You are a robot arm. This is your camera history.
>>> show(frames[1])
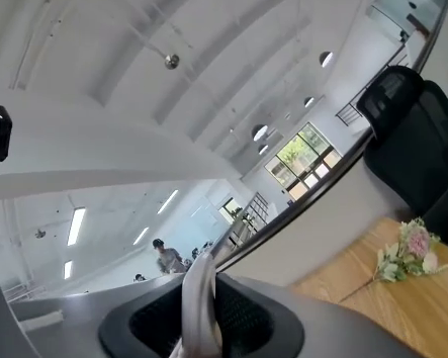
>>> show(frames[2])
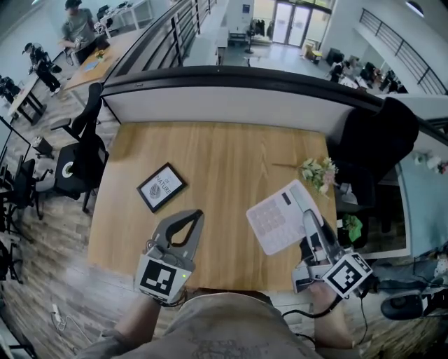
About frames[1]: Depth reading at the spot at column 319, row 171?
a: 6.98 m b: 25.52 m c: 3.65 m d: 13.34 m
a
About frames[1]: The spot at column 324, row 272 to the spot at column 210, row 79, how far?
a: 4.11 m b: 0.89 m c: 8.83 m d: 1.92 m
a
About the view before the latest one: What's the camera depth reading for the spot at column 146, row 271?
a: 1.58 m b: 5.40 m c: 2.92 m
b
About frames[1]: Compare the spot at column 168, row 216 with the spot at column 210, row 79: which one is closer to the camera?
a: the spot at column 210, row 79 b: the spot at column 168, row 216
a
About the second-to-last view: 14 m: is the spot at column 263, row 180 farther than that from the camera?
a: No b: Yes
a
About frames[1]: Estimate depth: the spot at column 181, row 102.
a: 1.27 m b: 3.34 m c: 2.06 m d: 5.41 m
b
